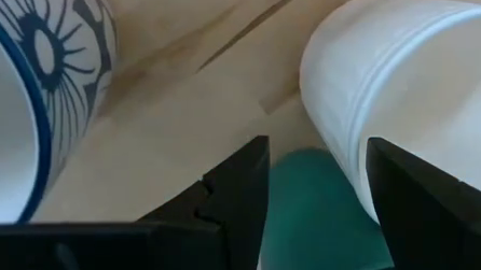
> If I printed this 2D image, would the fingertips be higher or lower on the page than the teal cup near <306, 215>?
Higher
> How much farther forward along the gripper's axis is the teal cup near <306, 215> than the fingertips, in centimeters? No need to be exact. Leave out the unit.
3
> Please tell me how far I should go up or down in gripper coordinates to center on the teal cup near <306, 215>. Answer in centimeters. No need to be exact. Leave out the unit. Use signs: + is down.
5
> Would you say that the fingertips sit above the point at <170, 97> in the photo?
No
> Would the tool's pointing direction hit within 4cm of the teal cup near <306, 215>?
No
